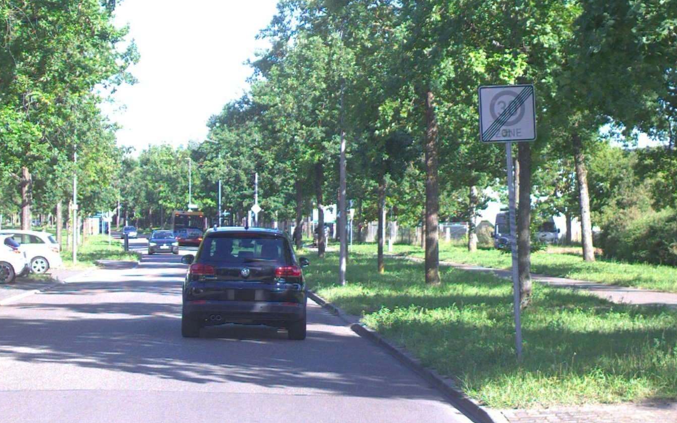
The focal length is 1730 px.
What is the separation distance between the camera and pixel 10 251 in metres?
50.8

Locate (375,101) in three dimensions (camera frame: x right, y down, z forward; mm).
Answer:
(949, -2774, 44022)

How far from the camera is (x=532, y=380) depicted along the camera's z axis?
16199mm

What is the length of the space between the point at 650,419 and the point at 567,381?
4.98 feet

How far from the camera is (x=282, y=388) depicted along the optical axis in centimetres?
1773

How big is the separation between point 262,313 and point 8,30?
48.3ft

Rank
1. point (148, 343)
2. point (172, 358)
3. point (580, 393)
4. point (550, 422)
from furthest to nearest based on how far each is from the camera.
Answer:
point (148, 343), point (172, 358), point (580, 393), point (550, 422)

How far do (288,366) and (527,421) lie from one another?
257 inches

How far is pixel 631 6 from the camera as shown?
16170 millimetres

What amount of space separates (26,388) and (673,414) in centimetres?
667

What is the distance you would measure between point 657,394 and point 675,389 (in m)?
0.18

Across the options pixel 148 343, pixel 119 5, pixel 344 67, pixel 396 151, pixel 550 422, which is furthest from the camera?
pixel 396 151

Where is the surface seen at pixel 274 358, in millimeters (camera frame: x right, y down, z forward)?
(-802, 1835, 21765)

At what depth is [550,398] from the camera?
15195mm

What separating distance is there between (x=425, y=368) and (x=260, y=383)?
3.01m

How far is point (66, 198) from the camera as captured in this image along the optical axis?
260ft

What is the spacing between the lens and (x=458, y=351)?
67.0ft

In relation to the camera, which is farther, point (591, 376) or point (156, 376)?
point (156, 376)

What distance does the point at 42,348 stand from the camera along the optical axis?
23342 mm

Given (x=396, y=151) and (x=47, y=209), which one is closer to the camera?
(x=396, y=151)

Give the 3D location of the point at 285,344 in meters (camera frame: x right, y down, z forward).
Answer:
(-0.75, 1.88, 24.53)

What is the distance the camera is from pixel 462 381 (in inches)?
703
